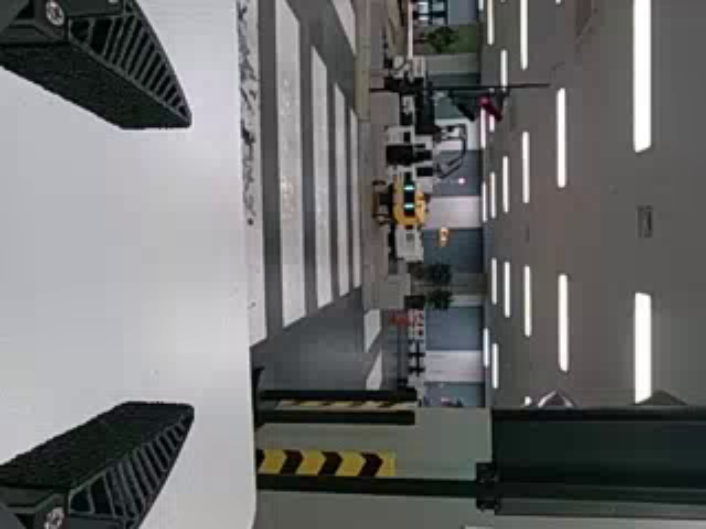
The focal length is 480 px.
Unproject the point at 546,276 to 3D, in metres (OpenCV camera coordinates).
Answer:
(2.911, 0.183, 7.116)

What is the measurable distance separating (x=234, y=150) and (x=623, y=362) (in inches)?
180.42

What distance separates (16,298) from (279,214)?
2881 mm

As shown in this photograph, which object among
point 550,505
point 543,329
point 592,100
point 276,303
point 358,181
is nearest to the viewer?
point 550,505

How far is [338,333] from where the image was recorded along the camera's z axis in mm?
4969

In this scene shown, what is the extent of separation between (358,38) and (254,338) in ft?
16.524

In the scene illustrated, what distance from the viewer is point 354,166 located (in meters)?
6.001

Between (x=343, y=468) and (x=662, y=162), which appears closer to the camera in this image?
(x=343, y=468)

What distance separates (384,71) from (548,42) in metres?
2.389

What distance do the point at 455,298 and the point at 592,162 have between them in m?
5.991

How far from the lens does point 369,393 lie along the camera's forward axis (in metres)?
2.626

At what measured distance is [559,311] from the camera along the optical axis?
628.7cm

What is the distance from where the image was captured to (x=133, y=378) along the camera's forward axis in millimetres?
394

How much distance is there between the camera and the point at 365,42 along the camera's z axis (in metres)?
6.358

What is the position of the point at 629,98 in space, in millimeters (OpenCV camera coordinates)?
(2399, -1446, 4037)

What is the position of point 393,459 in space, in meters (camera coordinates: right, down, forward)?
(0.189, 0.898, 2.195)

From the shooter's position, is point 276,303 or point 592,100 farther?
point 592,100

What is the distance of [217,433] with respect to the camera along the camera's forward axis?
54.0 centimetres

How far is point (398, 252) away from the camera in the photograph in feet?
29.700

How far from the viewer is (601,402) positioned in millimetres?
4790

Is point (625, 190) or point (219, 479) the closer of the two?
point (219, 479)

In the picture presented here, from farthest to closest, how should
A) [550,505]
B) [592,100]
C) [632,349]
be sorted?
1. [592,100]
2. [632,349]
3. [550,505]

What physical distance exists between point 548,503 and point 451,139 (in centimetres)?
950.0
